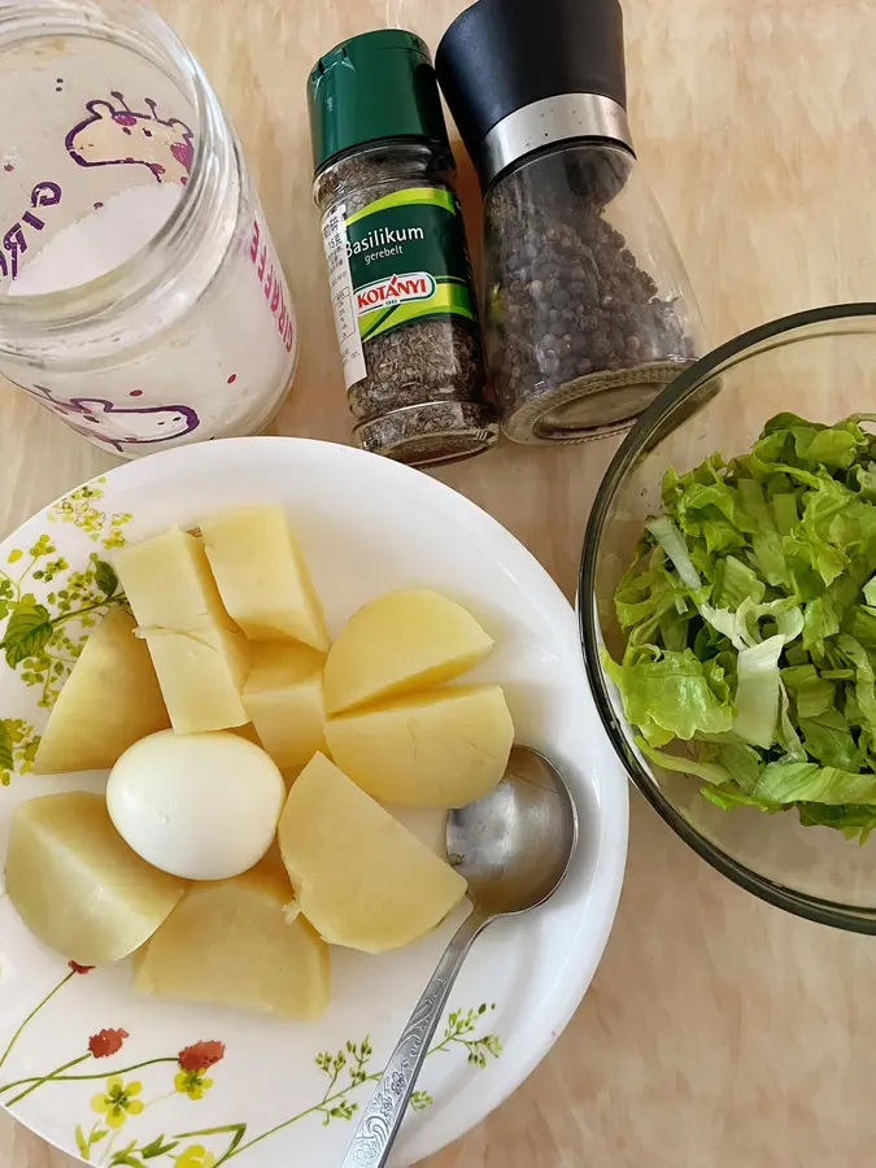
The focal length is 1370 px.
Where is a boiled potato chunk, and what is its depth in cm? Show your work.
Location: (361, 866)
Edges: (291, 790), (423, 933)
Size in the image = sqrt((423 - 291)^2 + (933 - 790)^2) = 195 px
Physical size ≈ 5.4 cm
Depth = focal length * physical size / size in the image = 1370 * 5.4 / 195 = 37.9 cm
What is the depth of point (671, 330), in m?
0.388
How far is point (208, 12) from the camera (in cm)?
44.9
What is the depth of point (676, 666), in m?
0.357
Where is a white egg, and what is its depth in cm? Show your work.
Location: (196, 802)
Edges: (107, 789), (279, 815)
Size in the image = sqrt((279 - 107)^2 + (815 - 789)^2) = 174 px
Physical size ≈ 4.8 cm
Depth = focal length * physical size / size in the image = 1370 * 4.8 / 174 = 37.8 cm
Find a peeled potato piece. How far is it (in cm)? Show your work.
Location: (186, 631)
Edges: (155, 537), (222, 727)
Size in the image = sqrt((222 - 155)^2 + (727 - 537)^2) = 201 px
Physical size ≈ 5.7 cm
Depth = focal length * physical size / size in the image = 1370 * 5.7 / 201 = 38.9 cm
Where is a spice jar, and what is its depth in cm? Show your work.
Location: (399, 255)
Edges: (364, 36), (430, 465)
Size in the image = sqrt((430 - 364)^2 + (465 - 36)^2) = 434 px
Physical size ≈ 12.5 cm
Depth = focal length * physical size / size in the image = 1370 * 12.5 / 434 = 39.5 cm
